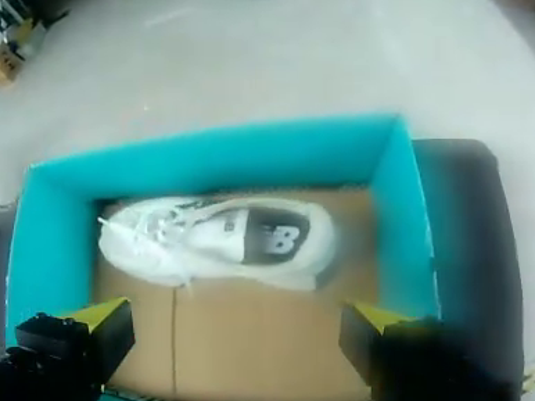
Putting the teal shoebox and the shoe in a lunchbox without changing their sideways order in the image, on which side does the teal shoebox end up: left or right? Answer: right
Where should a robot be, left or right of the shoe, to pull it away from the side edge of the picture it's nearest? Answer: right
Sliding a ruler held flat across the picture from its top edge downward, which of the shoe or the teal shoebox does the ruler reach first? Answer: the teal shoebox
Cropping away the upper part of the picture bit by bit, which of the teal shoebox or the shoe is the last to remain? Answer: the shoe
